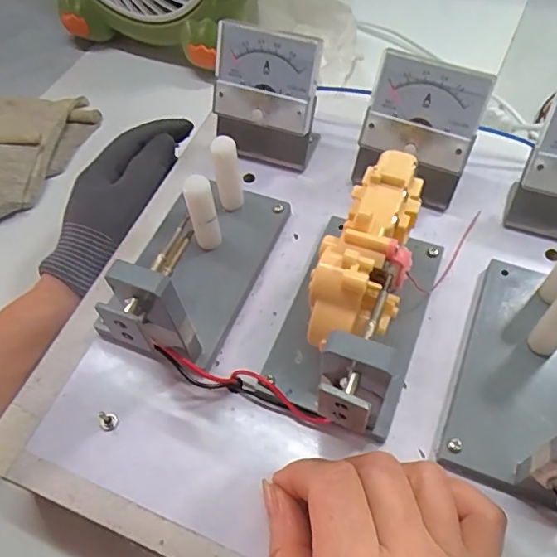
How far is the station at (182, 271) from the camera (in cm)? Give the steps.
Edge pixels: (232, 139), (123, 346)
Real size ≈ 12.3 cm
Apparent size = √((232 − 123)² + (346 − 139)²) = 234 px
Focal length ≈ 530 px
Depth = focal length × real size / apparent size = 530 × 12.3 / 234 = 27.9 cm
